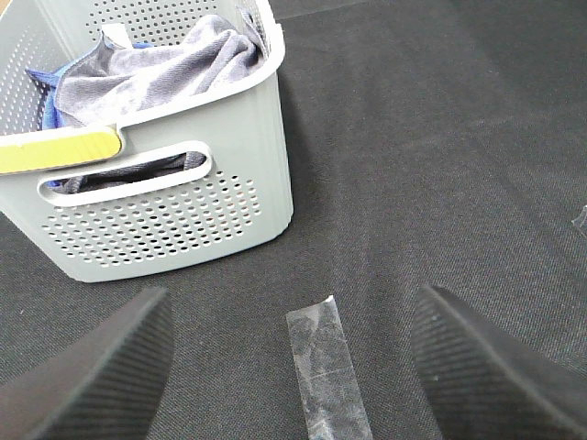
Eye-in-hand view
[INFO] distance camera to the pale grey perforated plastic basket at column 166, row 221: 36.2 cm
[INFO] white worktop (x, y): Not in this picture
